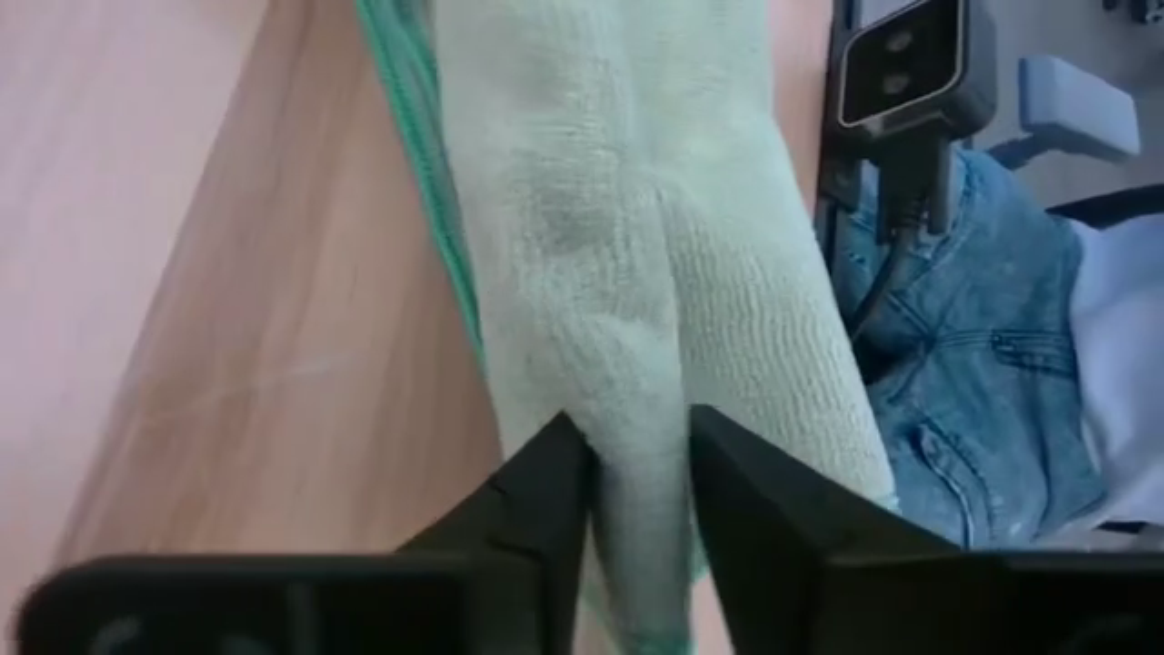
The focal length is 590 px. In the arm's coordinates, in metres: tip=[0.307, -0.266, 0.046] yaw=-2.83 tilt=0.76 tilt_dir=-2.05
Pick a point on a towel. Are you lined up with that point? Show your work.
Towel: at (637, 310)
Going straight down, the gripper lands at: (641, 435)
Offset right in the picture ≈ -0.006 m
Offset up in the picture ≈ 0.022 m
Picture right, in the arm's axes = (cos(yaw), sin(yaw)) = (cos(-2.83), sin(-2.83)) = (-0.952, -0.307)
Picture up, in the arm's axes = (-sin(yaw), cos(yaw)) = (0.307, -0.952)
Move = offset right · picture right + offset up · picture up = -0.006 · (-0.952, -0.307) + 0.022 · (0.307, -0.952) = (0.012, -0.019) m
New position = tip + move = (0.307, -0.266) + (0.012, -0.019) = (0.319, -0.285) m
Distance to move = √(0.012² + (-0.019)²) = 0.022 m
Lined up (within 0.02 m)? 0.022 ≥ 0.02, so no
